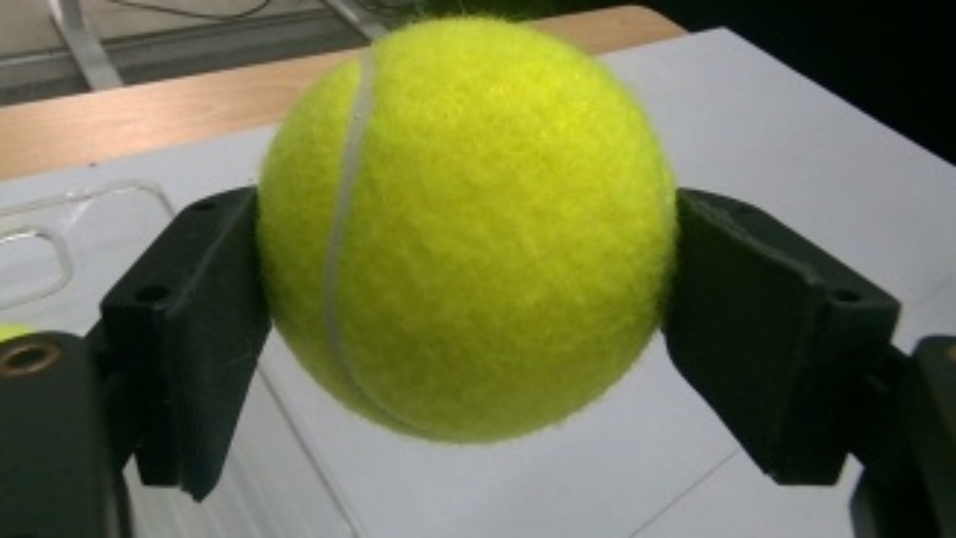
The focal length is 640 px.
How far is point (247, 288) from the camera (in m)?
0.098
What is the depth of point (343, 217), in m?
0.088
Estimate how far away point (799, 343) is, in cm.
7.7
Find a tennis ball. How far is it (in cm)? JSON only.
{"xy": [469, 226], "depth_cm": 8.4}
